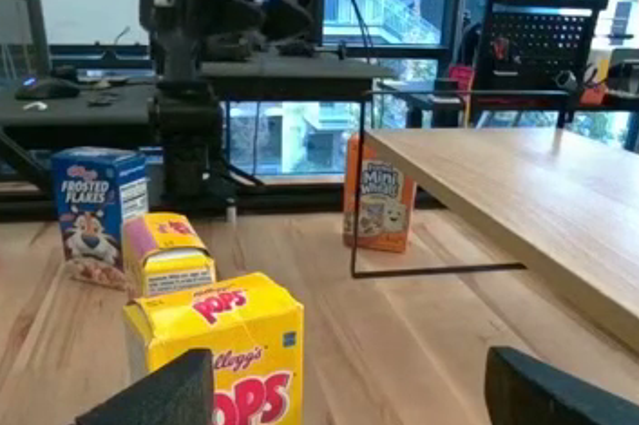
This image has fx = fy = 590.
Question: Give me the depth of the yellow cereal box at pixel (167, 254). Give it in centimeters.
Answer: 31.1 cm.

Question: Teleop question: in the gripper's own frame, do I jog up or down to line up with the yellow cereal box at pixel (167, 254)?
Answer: Down.

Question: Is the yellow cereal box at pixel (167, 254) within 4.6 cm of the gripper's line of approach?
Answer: No.

